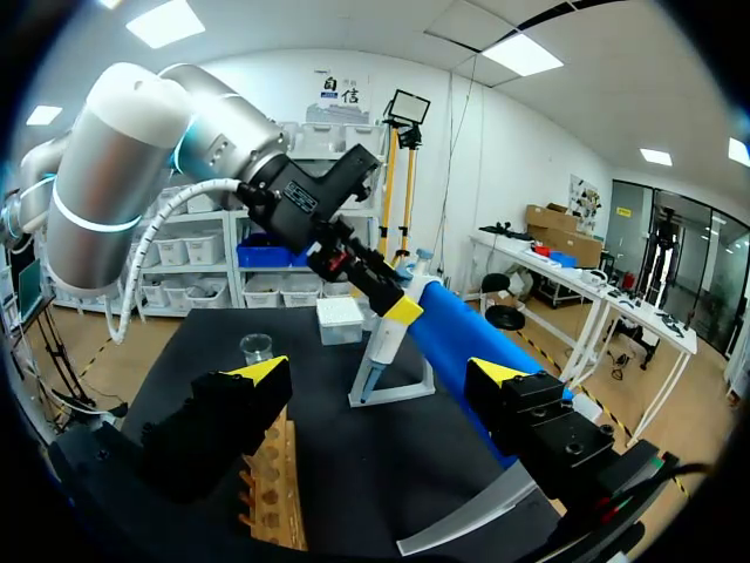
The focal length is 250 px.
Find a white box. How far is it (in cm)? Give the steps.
Location: (340, 317)
Endpoints: (319, 322), (362, 318)
Span in pixels = √((362 - 319)² + (322 - 318)²) = 43 px
Physical span ≈ 10.2 cm
Depth = focal length · physical span / span in pixels = 250 · 10.2 / 43 = 59.3 cm
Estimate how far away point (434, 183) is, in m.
2.42
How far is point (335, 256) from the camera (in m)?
0.19
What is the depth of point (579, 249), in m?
2.26
